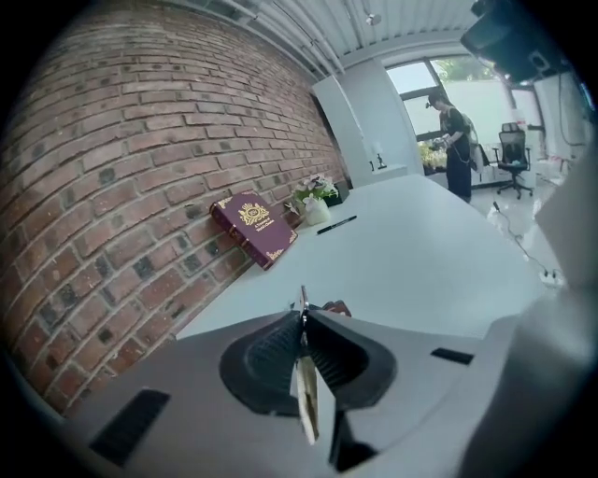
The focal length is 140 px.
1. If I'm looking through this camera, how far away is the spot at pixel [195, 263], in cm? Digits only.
30.7
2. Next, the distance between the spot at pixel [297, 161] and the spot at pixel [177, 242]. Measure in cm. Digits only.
71.9
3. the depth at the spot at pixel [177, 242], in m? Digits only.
0.279
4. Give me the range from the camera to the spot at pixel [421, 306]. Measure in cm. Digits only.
12.6
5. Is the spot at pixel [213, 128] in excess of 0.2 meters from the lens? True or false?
True.
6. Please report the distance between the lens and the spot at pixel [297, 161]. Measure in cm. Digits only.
75.4
